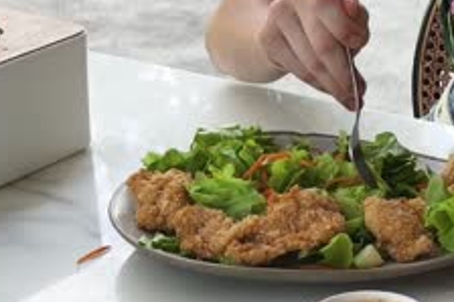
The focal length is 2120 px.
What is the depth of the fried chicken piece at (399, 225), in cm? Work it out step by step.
Opposite edges: (365, 201), (434, 252)
Real size ≈ 5.6 cm
Size in pixels = √((434 - 365)² + (252 - 201)²) = 86 px
Depth = focal length · real size / size in pixels = 2120 · 5.6 / 86 = 138.0 cm
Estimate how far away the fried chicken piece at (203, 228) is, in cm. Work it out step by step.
Opposite edges: (172, 224), (235, 224)
Real size ≈ 4.1 cm
Size in pixels = 235 - 172 = 63 px
Depth = focal length · real size / size in pixels = 2120 · 4.1 / 63 = 138.0 cm
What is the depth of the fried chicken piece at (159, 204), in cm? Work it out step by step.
Opposite edges: (132, 200), (190, 201)
Real size ≈ 4.0 cm
Size in pixels = √((190 - 132)² + (201 - 200)²) = 58 px
Depth = focal length · real size / size in pixels = 2120 · 4.0 / 58 = 146.2 cm
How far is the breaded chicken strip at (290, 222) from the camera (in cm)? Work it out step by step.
Opposite edges: (221, 253), (338, 206)
Real size ≈ 8.2 cm
Size in pixels = √((338 - 221)² + (253 - 206)²) = 126 px
Depth = focal length · real size / size in pixels = 2120 · 8.2 / 126 = 138.0 cm
